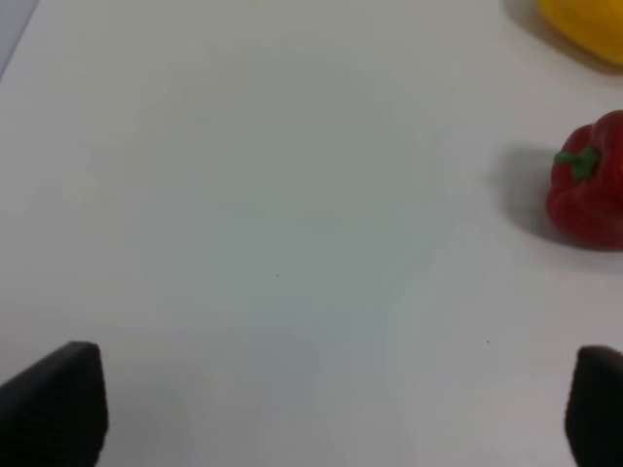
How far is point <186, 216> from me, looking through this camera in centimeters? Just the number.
35.6
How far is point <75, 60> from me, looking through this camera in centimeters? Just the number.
39.4
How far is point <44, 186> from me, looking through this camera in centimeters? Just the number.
35.3
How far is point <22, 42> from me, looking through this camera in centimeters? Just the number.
39.7
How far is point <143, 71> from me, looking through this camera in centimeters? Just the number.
39.8
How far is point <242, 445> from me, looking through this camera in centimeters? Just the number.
30.7
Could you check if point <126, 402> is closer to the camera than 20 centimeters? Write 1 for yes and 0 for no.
0
